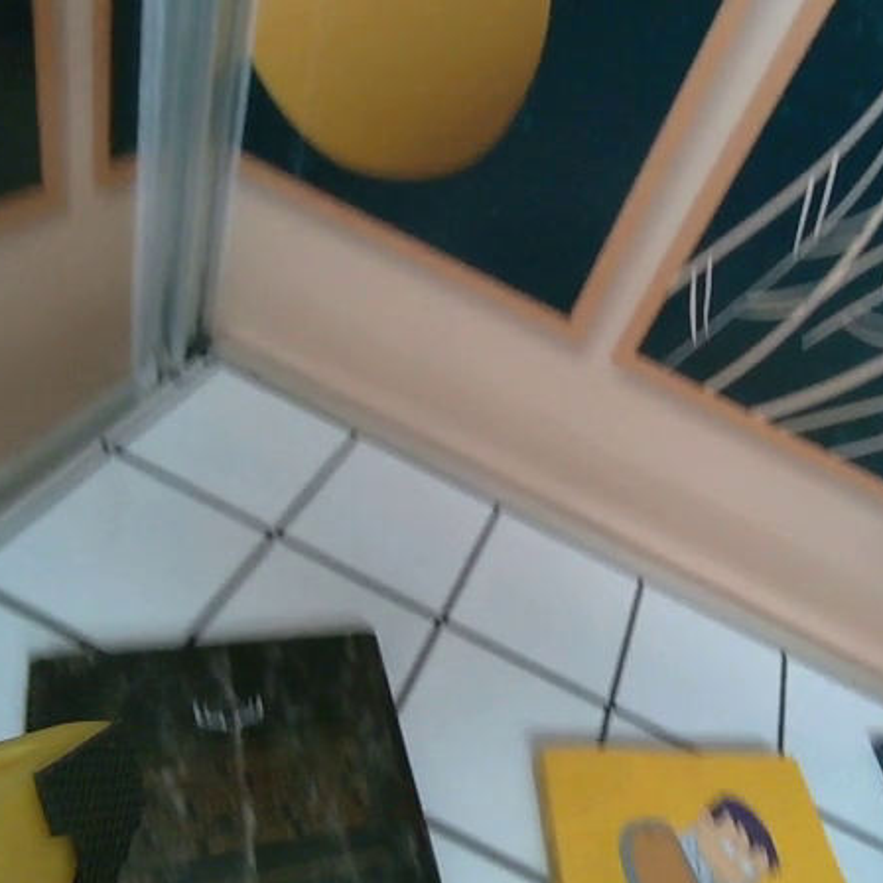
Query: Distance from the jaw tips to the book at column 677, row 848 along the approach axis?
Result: 17.2 centimetres ahead.
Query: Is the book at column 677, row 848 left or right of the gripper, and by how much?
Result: Just about 7.6 centimetres right.
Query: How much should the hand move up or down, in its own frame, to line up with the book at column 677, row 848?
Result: It's 23.4 centimetres down.
